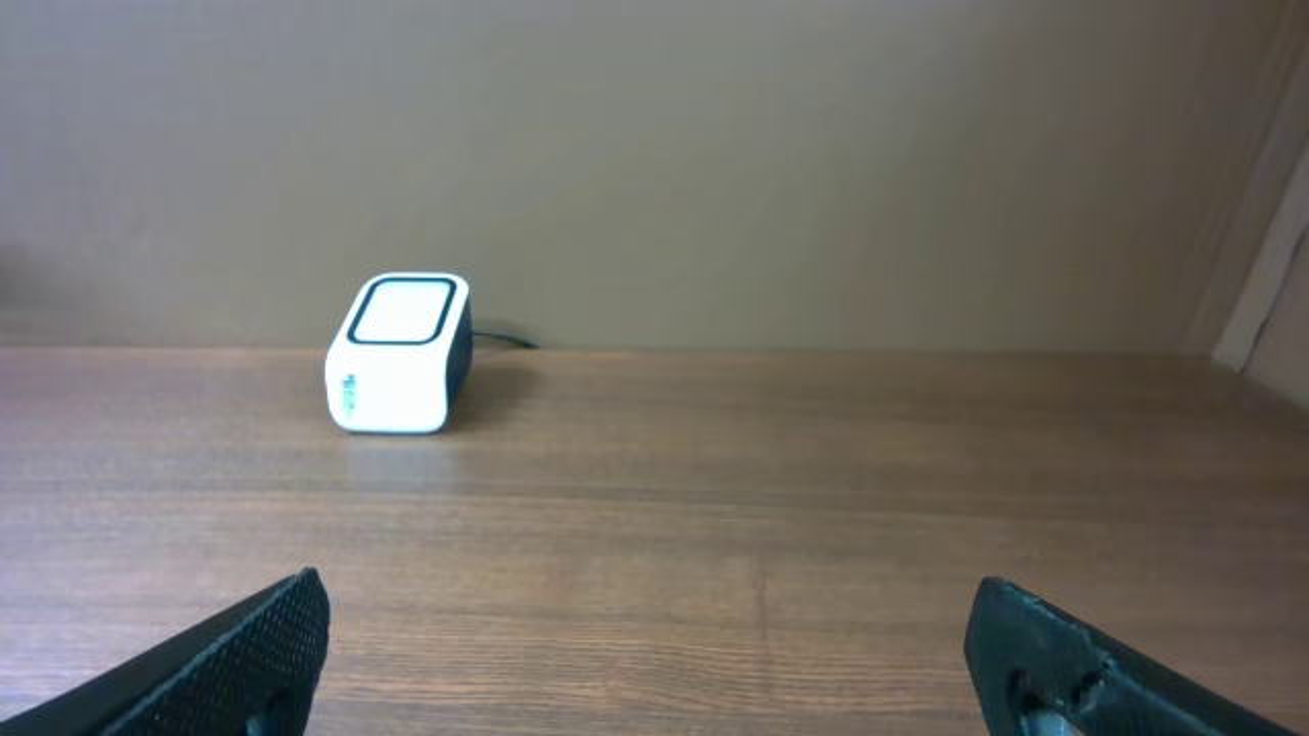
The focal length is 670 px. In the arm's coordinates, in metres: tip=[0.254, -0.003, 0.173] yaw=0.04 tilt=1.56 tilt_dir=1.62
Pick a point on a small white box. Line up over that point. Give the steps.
Small white box: pixel (401, 346)
Going straight down, the gripper lands: below the image
Offset right in the image: about -0.183 m
Offset up in the image: about 0.374 m
Image right, in the arm's axes = (cos(yaw), sin(yaw)) = (cos(0.04), sin(0.04)) = (0.999, 0.040)
Image up, in the arm's axes = (-sin(yaw), cos(yaw)) = (-0.040, 0.999)
Move = offset right * image right + offset up * image up = -0.183 * (0.999, 0.040) + 0.374 * (-0.040, 0.999) = (-0.198, 0.366) m
Goal = tip + move = (0.254, -0.003) + (-0.198, 0.366) = (0.056, 0.363) m
Length of the move = sqrt((-0.198)^2 + 0.366^2) = 0.416 m
Already lined up (within 0.02 m)? 0.416 >= 0.02, so no
